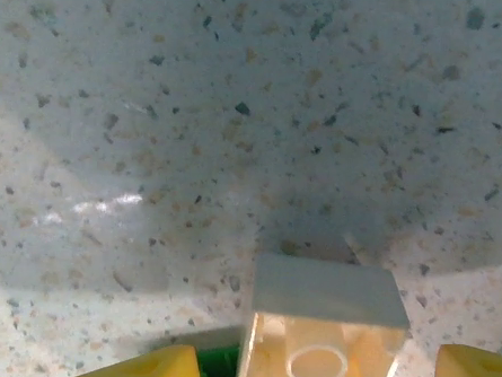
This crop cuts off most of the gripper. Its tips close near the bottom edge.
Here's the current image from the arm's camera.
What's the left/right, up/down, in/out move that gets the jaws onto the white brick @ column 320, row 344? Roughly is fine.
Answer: Right by 1 mm, up by 6 mm and forward by 0 mm
